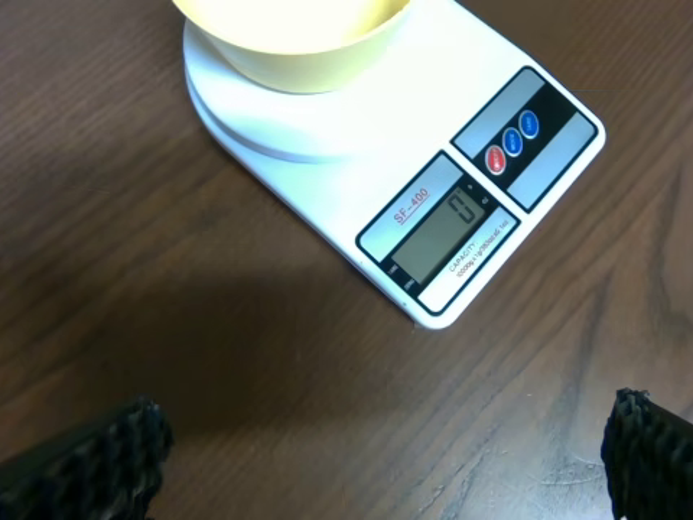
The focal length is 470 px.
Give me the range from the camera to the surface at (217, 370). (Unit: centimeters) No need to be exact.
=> 23 cm
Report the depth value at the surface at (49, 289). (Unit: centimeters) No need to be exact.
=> 25 cm
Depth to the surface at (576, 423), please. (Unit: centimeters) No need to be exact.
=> 22 cm
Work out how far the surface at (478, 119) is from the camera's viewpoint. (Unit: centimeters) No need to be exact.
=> 24 cm
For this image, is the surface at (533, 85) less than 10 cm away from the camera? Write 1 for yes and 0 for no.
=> 0
